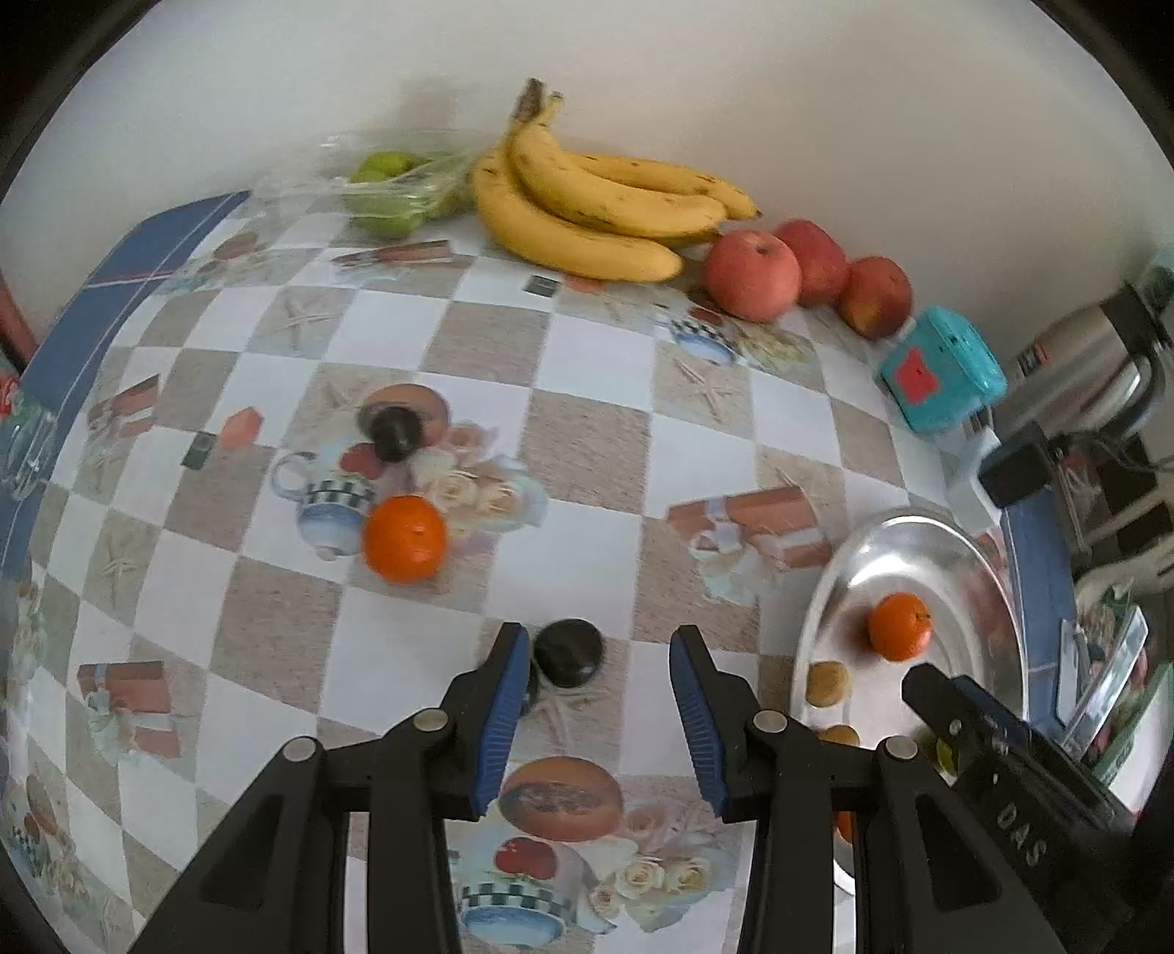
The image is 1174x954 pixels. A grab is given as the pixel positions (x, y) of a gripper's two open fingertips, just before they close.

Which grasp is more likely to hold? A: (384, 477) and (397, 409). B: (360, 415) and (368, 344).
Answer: A

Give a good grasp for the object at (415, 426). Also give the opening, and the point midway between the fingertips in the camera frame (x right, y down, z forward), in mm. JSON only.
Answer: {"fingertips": [[355, 459], [444, 423]], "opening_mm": 49, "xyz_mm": [-97, -38, 209]}

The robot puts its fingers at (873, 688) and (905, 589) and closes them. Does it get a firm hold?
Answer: Yes

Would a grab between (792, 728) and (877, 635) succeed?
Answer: No

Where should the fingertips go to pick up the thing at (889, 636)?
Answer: [[876, 583], [894, 681]]

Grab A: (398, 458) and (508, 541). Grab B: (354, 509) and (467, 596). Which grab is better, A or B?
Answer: B

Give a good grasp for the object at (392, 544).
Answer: [[353, 584], [464, 512]]

